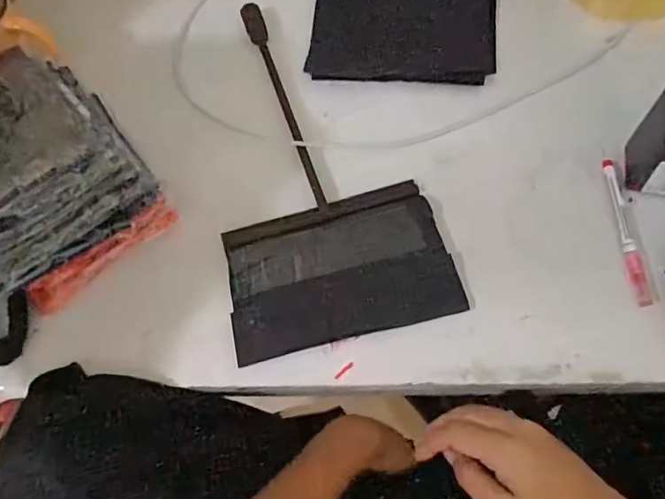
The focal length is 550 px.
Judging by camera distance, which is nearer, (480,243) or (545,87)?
(480,243)

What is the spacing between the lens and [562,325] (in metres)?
0.464

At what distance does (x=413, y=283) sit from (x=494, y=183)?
0.136 meters

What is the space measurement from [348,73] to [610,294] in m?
0.337

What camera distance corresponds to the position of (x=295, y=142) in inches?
21.37

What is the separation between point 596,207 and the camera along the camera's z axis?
49.9 centimetres

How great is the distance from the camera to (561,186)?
20.27 inches

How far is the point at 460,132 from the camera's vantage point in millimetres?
553

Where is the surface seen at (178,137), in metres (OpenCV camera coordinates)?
(-0.156, -0.114, 0.545)

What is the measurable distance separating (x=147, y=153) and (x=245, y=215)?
0.393 ft

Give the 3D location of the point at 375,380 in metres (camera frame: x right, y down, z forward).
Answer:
(0.035, 0.105, 0.459)

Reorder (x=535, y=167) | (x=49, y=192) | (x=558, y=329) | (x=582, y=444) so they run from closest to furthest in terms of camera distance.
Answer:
1. (x=49, y=192)
2. (x=558, y=329)
3. (x=535, y=167)
4. (x=582, y=444)

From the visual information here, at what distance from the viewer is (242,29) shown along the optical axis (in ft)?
2.018

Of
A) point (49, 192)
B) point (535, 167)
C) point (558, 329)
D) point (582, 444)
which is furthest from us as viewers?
point (582, 444)

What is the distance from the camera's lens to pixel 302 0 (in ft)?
2.063

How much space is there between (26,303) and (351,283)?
0.942 ft

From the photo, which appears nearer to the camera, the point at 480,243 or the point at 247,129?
the point at 480,243

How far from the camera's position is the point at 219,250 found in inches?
19.93

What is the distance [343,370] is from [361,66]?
0.329 metres

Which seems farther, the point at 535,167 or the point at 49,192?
the point at 535,167

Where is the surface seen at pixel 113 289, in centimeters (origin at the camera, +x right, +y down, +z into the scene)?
(-19.8, 3.5, 49.5)

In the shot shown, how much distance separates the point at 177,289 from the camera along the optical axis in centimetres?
50.0

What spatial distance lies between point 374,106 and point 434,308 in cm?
23.0
